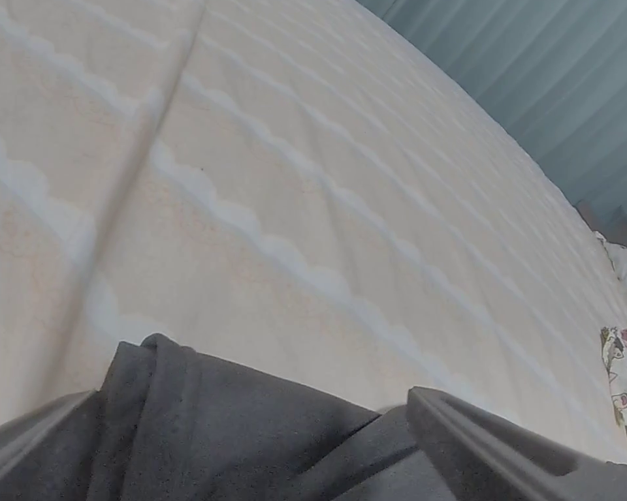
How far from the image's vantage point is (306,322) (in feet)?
0.521

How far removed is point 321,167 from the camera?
233 millimetres

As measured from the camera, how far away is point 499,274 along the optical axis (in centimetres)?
33.0

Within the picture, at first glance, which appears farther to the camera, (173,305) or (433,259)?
(433,259)

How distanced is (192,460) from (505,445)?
3.39 inches

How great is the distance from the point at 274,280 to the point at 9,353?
0.113 metres

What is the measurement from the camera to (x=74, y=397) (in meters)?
0.075

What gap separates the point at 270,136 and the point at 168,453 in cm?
19.1

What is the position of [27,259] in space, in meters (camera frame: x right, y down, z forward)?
(-0.100, 0.005, 0.093)

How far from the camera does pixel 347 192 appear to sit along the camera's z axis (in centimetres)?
23.4

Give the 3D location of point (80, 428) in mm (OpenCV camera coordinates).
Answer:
(-60, 50, 72)

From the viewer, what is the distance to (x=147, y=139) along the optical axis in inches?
6.09

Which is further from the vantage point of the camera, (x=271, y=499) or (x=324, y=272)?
(x=324, y=272)

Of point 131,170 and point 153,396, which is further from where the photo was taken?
point 131,170

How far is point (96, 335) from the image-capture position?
98 mm

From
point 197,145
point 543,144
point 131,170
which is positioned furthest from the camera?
point 543,144

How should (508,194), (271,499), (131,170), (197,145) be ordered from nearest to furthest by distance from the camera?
(271,499) < (131,170) < (197,145) < (508,194)

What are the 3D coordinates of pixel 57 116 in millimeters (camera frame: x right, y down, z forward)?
(-124, -66, 129)

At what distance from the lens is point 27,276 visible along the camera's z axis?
0.091 meters

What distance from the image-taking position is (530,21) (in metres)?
1.105

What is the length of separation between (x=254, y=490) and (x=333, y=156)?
21.8 cm

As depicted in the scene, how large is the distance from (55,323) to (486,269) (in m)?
0.337

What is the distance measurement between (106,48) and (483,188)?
47.2cm
